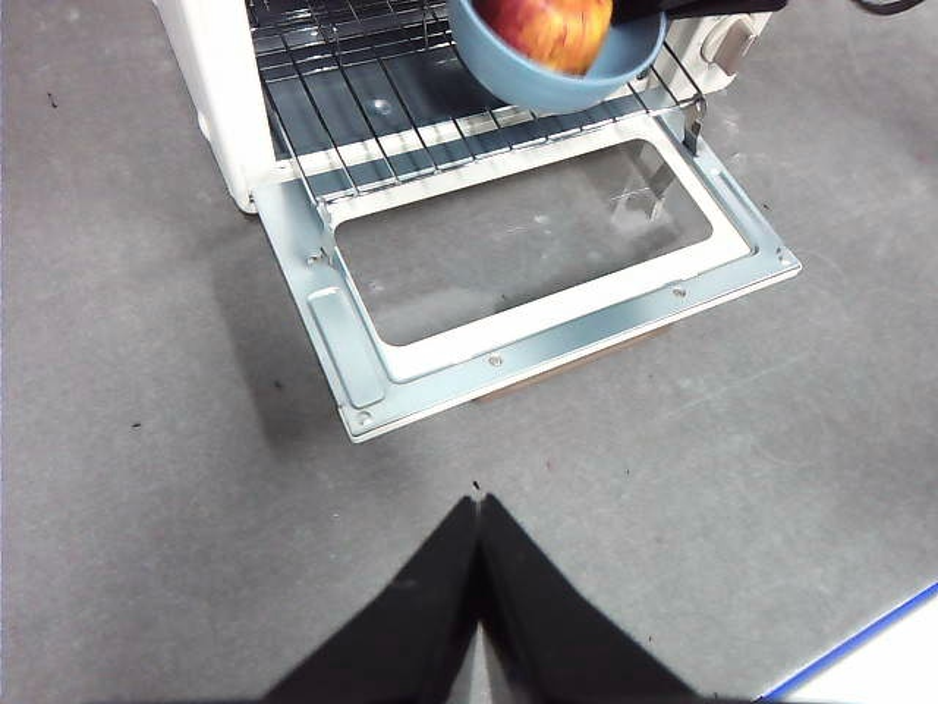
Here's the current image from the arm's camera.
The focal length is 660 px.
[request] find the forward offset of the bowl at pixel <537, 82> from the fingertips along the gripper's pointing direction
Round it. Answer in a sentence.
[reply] The axial distance from the jaws to the bowl at pixel <537, 82> is 26 cm.
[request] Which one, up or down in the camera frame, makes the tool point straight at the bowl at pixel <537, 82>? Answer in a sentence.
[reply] In the camera picture, the jaws need to travel toward the bowl at pixel <537, 82> by going up.
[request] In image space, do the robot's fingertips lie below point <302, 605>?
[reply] No.
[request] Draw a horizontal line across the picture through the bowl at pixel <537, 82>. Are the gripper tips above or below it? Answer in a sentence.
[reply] The gripper tips appear below the bowl at pixel <537, 82> in the picture.
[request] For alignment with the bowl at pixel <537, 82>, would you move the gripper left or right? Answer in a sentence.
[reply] Relative to my fingers, the bowl at pixel <537, 82> is on my right.
